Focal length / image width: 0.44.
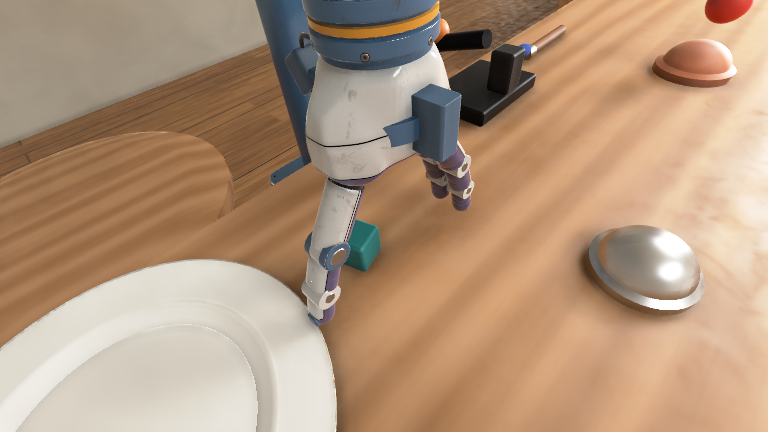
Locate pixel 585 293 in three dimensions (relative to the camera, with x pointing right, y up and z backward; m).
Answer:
(0.151, -0.058, -0.262)

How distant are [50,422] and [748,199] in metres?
0.57

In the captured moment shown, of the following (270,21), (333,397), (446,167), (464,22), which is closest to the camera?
(333,397)

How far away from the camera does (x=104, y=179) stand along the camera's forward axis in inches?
21.21

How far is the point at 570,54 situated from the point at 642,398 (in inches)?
20.06

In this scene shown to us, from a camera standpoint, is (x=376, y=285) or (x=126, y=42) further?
(x=126, y=42)

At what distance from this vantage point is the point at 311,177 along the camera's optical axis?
383mm

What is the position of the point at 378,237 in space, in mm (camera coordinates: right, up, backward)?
(-5, -18, -291)

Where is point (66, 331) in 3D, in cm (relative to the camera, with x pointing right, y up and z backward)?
(-23.3, -8.5, -25.6)

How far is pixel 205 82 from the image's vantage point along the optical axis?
240.2 centimetres

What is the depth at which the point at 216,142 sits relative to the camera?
1.86 meters

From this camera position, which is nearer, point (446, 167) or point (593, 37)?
point (446, 167)

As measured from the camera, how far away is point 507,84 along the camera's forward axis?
1.380 feet

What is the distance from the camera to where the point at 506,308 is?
25.9 cm

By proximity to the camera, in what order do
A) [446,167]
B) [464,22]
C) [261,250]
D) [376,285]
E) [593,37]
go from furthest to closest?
[464,22]
[593,37]
[261,250]
[376,285]
[446,167]

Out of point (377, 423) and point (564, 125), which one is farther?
point (564, 125)

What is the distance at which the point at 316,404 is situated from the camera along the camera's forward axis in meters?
0.21

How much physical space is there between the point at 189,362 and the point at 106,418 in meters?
0.05

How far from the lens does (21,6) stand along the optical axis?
181.1cm

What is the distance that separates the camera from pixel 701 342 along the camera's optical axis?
9.09 inches

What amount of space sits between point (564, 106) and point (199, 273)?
0.45 metres

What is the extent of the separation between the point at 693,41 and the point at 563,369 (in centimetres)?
49.4

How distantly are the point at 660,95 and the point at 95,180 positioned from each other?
809mm
